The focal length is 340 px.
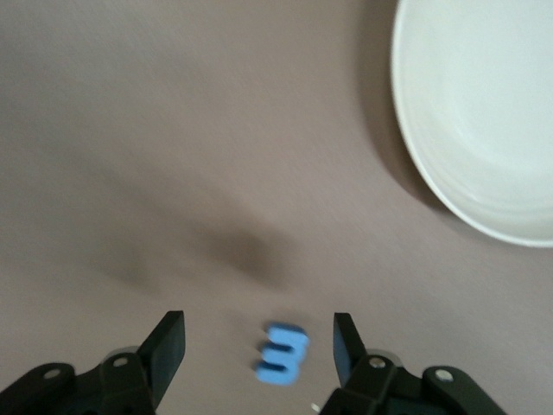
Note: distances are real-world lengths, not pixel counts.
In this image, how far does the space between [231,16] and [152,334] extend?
153mm

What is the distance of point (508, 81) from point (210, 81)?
0.166m

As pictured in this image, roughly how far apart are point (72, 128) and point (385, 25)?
172 mm

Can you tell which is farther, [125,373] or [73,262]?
[73,262]

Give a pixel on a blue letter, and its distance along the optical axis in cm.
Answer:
(282, 354), 20.5 cm

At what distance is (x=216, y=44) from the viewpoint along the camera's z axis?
16.9 centimetres

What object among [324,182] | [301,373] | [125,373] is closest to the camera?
[125,373]

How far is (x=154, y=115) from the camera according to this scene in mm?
172

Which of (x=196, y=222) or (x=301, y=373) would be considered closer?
(x=196, y=222)

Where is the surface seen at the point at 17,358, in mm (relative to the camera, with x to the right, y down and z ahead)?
(-149, 84, 189)

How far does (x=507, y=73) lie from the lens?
18.6cm

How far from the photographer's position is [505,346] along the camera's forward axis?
0.753 ft

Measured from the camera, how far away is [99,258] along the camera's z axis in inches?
7.22

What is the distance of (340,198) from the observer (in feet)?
0.636

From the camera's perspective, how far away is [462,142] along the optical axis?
0.626ft

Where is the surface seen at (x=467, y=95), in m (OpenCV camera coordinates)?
(0.105, -0.065, 0.186)

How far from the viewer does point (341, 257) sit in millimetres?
201

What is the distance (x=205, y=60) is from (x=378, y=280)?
160mm
